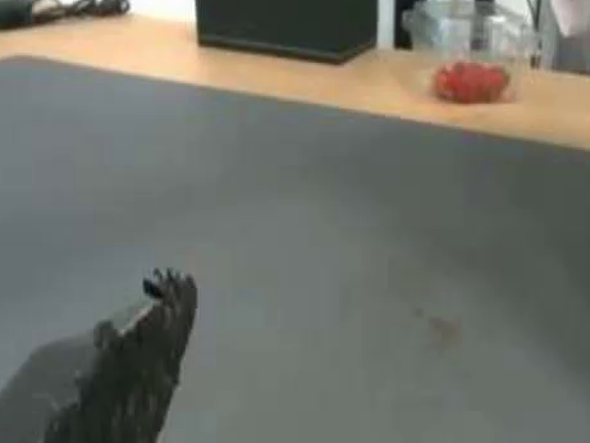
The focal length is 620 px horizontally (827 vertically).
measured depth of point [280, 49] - 79.5 centimeters
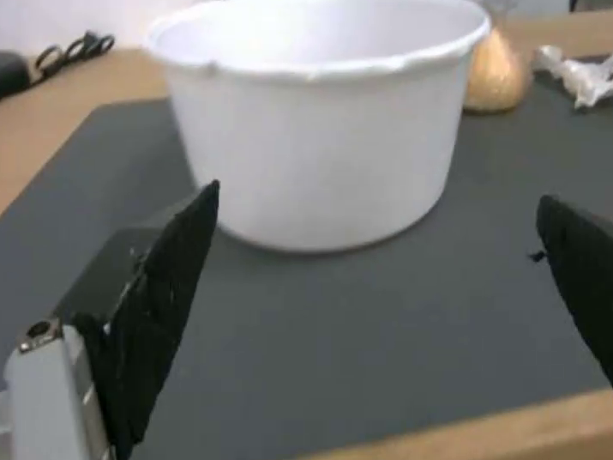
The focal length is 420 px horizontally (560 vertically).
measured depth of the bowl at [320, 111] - 20.8 centimeters
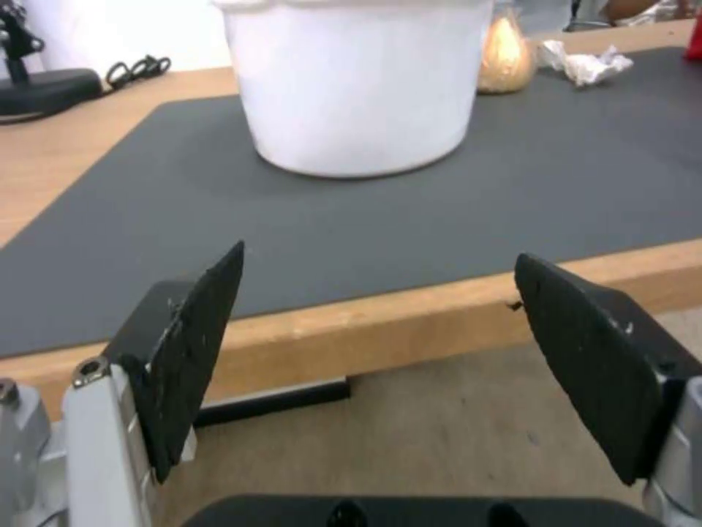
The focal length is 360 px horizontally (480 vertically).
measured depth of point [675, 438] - 7.1 centimeters
